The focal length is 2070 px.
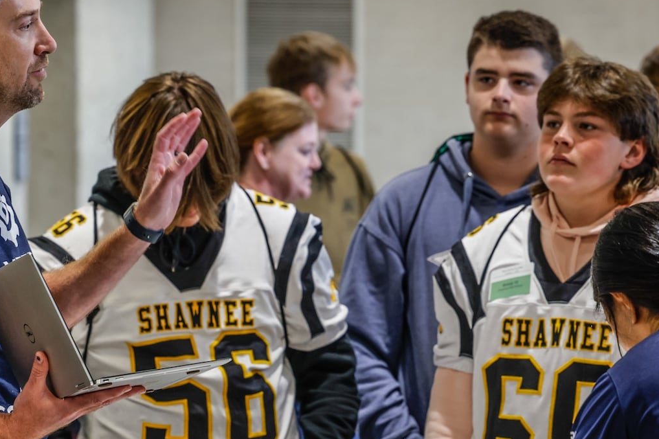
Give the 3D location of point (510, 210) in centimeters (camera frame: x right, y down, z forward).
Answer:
(39, -2, 447)

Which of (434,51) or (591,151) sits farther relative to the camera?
(434,51)

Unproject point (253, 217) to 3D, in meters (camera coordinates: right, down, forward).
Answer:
(-0.16, 0.00, 4.23)

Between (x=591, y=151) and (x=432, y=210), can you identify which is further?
(x=432, y=210)

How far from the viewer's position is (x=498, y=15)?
16.6ft

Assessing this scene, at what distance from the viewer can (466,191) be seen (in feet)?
15.9

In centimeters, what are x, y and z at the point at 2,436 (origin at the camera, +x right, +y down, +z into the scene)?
(-42, 28, 268)

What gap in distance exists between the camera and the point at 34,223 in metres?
13.2

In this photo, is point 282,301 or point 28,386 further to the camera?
point 282,301

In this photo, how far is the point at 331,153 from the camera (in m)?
8.81

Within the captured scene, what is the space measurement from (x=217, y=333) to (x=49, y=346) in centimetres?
131

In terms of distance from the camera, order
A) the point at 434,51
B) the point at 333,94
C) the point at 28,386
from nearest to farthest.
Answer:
the point at 28,386 < the point at 333,94 < the point at 434,51

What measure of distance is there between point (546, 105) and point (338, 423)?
782 millimetres

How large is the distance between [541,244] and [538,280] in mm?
114

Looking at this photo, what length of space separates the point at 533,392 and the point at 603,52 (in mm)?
13021

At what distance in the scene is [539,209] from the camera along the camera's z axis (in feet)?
13.8

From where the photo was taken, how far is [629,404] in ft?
9.92

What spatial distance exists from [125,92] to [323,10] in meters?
2.46

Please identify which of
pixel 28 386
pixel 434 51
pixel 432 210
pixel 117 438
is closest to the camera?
pixel 28 386

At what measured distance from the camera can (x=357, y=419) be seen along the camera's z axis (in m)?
4.47

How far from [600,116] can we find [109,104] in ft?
34.1

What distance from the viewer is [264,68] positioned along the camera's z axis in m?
17.1

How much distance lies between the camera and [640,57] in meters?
16.6
